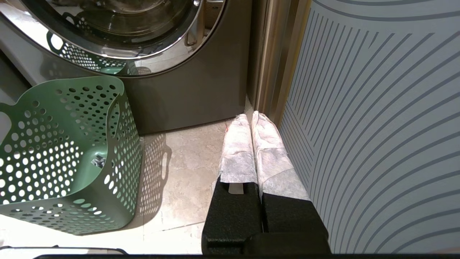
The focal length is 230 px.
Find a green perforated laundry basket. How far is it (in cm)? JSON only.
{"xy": [70, 152], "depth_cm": 76.9}
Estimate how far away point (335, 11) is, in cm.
26.0
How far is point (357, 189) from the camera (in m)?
0.267
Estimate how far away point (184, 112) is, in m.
0.849
